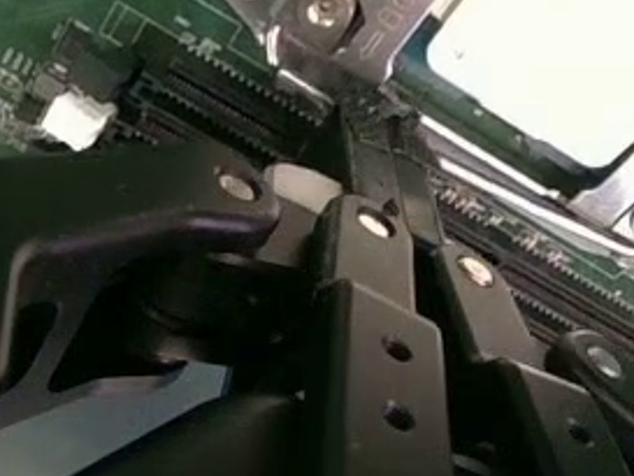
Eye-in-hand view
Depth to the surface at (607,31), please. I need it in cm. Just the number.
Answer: 13.9
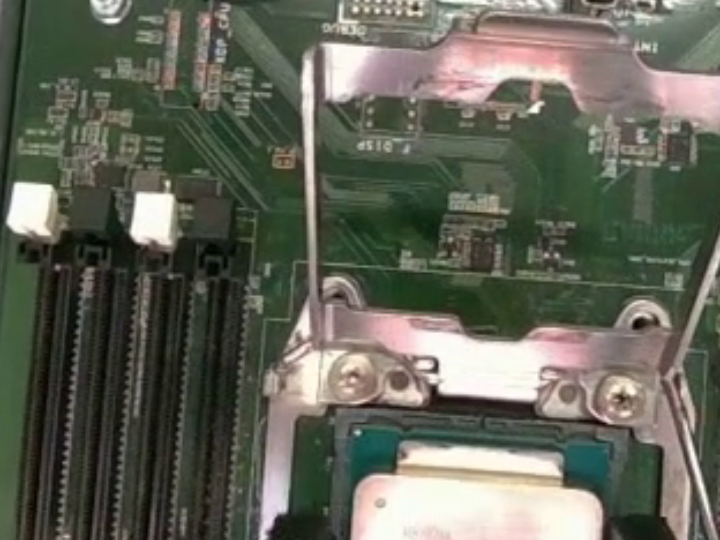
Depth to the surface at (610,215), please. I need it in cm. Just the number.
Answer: 16.4
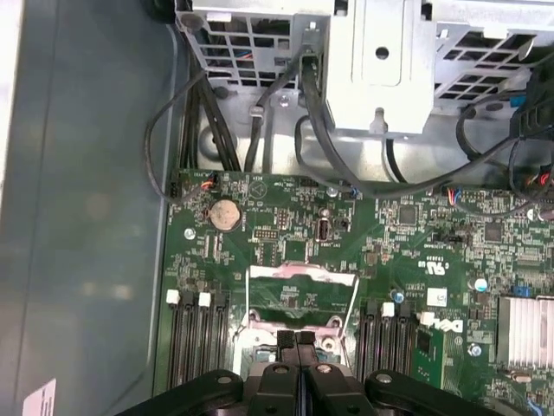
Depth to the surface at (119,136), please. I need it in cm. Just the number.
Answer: 16.5
